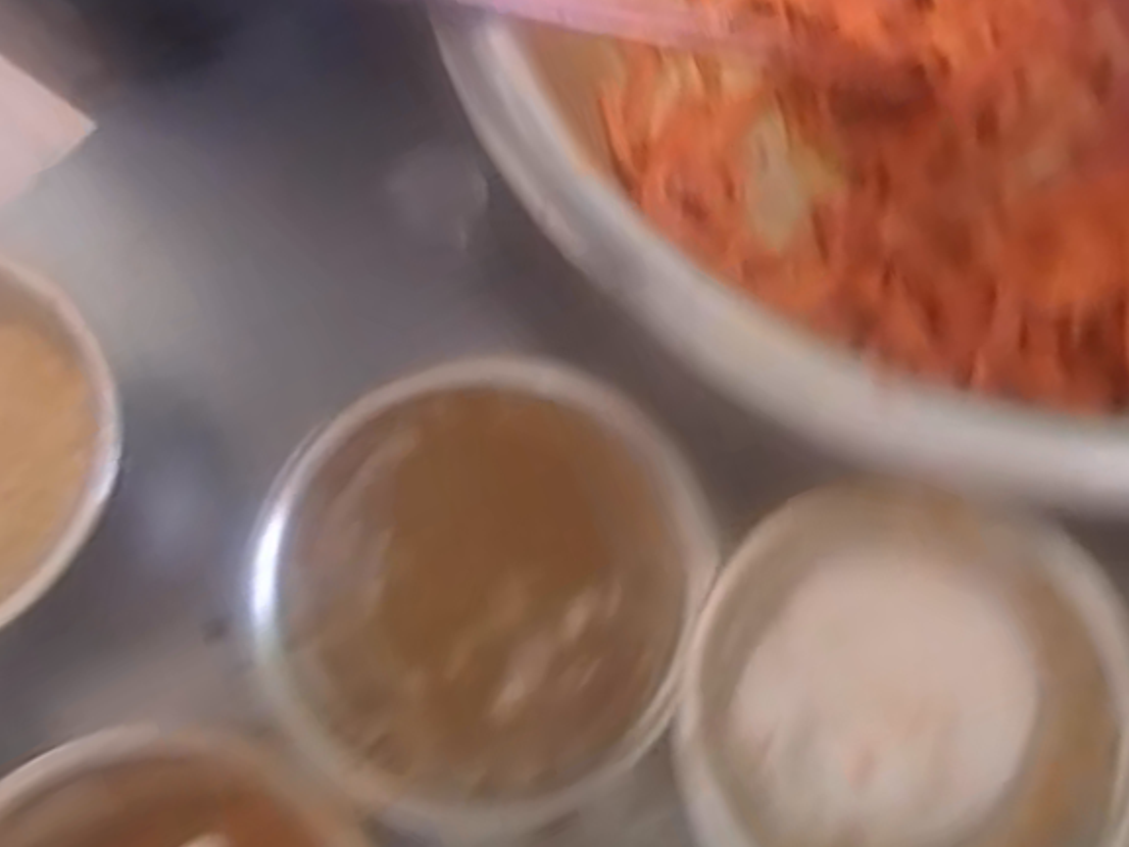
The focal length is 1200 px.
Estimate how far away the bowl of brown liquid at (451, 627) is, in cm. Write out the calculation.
Opposite edges: (481, 357), (481, 841)
Actual size ≈ 21.1 cm
Apparent size = 841 - 357 = 484 px
Depth = focal length · actual size / apparent size = 1200 · 21.1 / 484 = 52.3 cm
